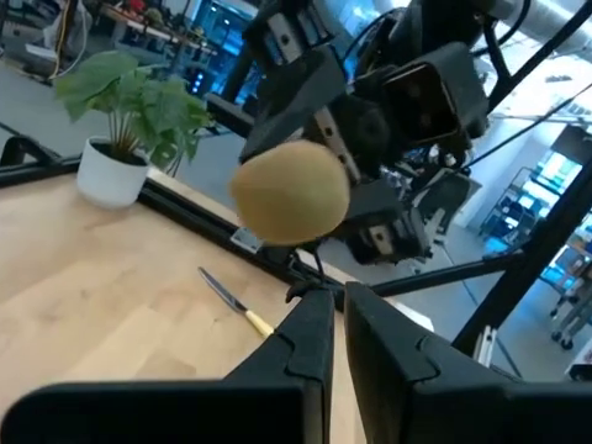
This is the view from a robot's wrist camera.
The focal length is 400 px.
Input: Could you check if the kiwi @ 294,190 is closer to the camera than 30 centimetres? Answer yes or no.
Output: yes
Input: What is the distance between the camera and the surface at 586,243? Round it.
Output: roughly 430 centimetres
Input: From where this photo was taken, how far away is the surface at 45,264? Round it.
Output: roughly 44 centimetres
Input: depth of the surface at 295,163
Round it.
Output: roughly 17 centimetres
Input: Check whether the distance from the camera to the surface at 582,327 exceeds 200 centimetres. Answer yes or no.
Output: yes
